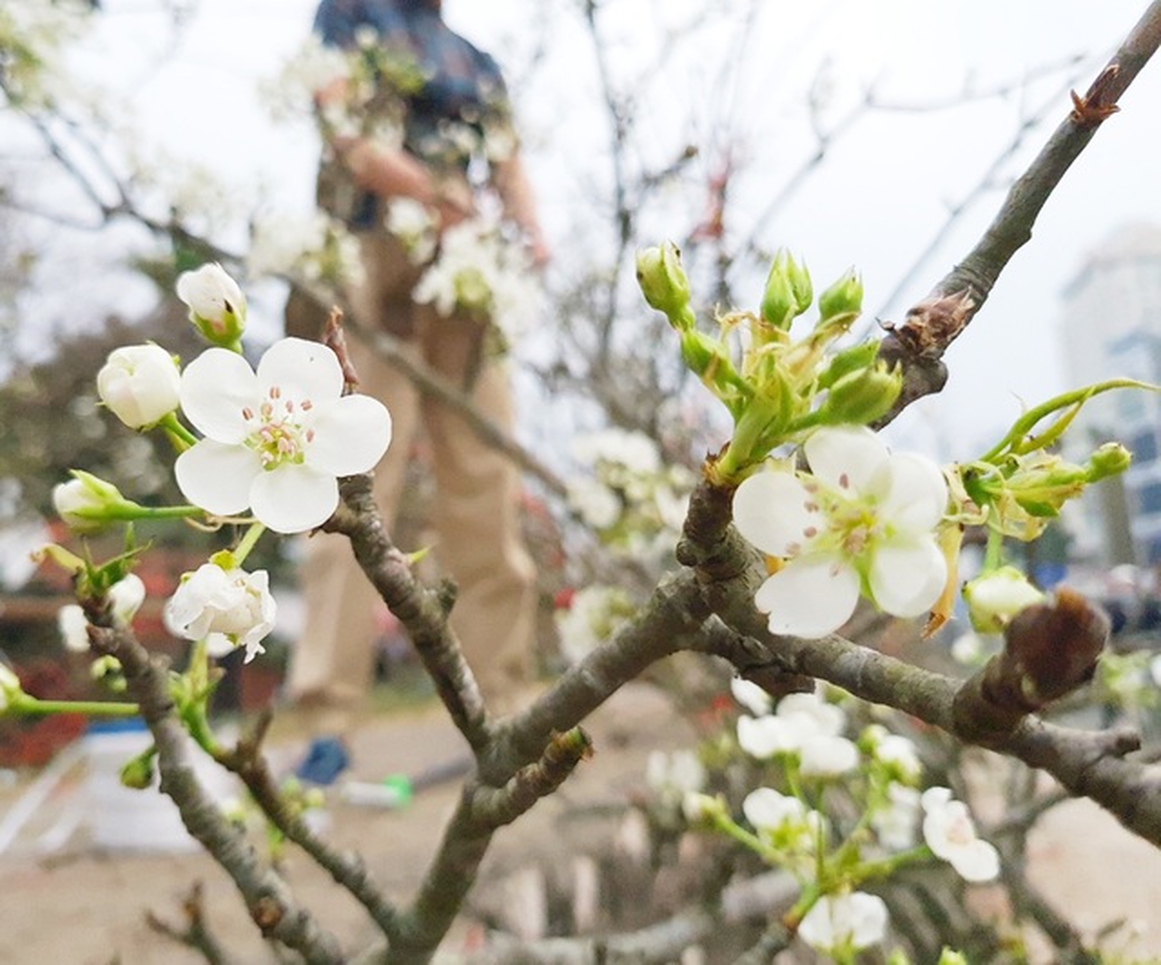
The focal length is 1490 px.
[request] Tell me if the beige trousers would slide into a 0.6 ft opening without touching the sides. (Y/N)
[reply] N
